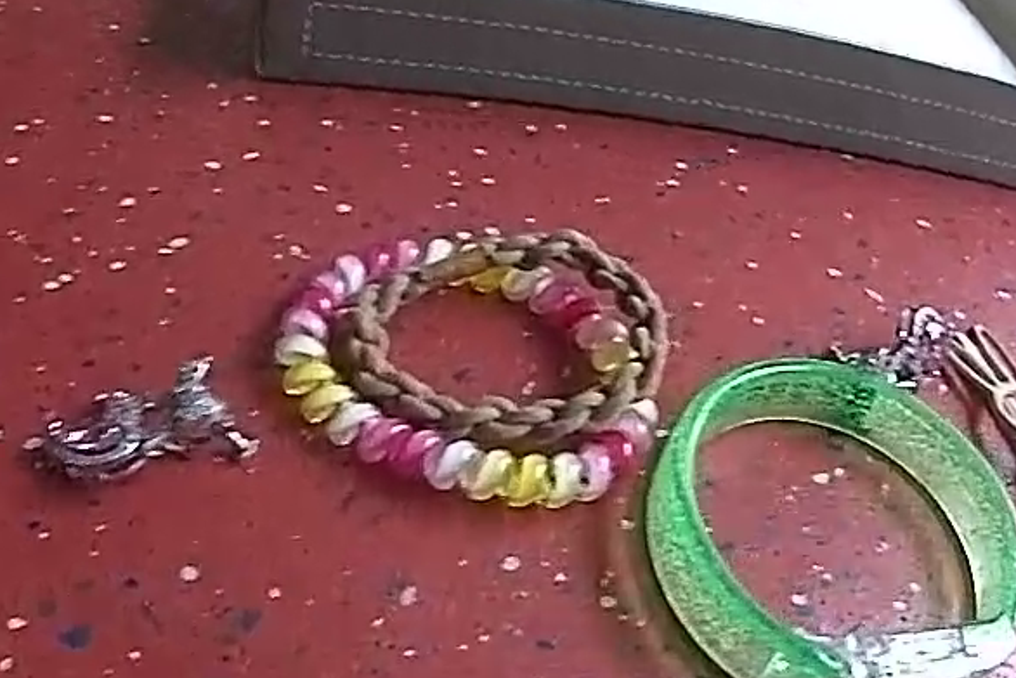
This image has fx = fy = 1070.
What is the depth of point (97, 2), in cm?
29.0
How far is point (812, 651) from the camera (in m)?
0.156
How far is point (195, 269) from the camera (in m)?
0.219
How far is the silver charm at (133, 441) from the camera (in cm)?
18.8
